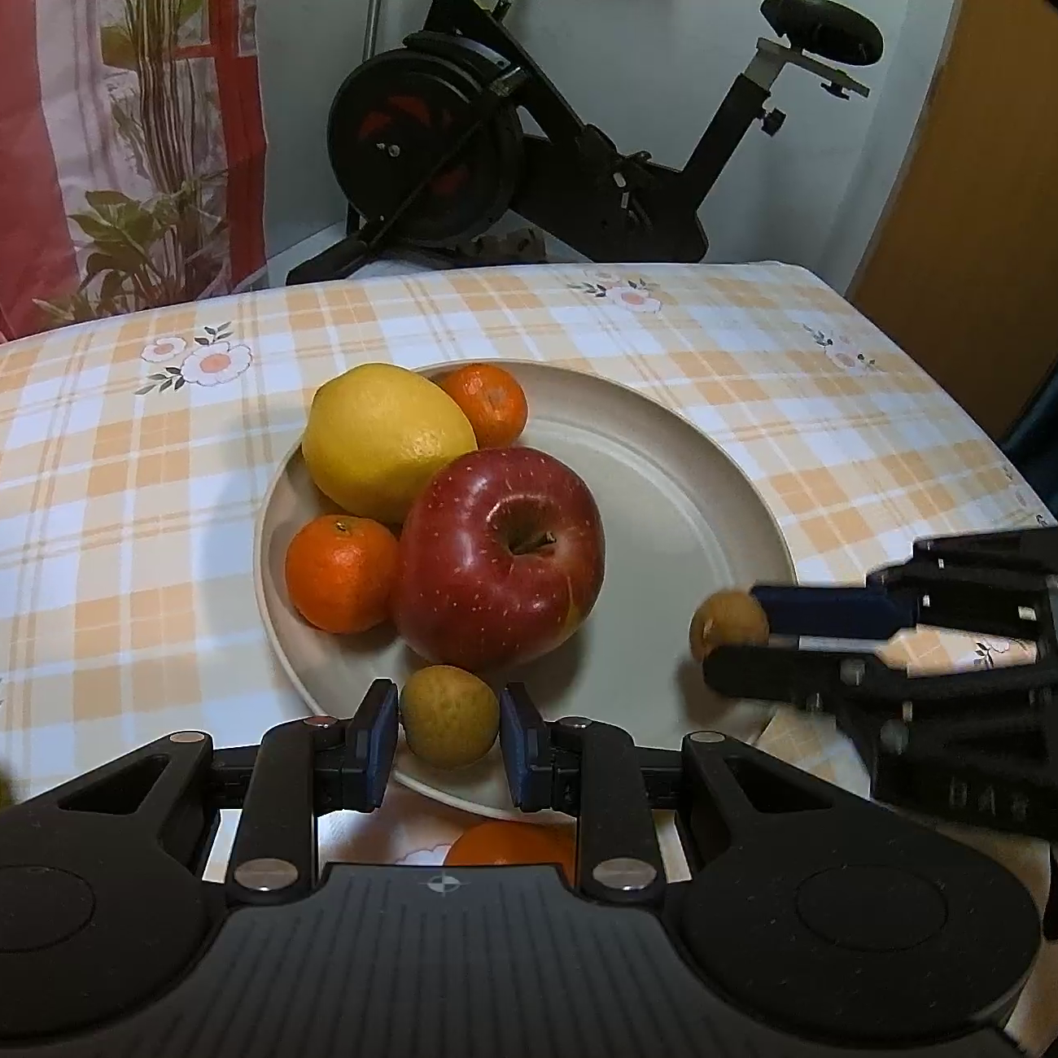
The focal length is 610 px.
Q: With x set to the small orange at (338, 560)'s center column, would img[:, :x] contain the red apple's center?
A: no
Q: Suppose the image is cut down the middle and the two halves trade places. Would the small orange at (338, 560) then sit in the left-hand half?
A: no
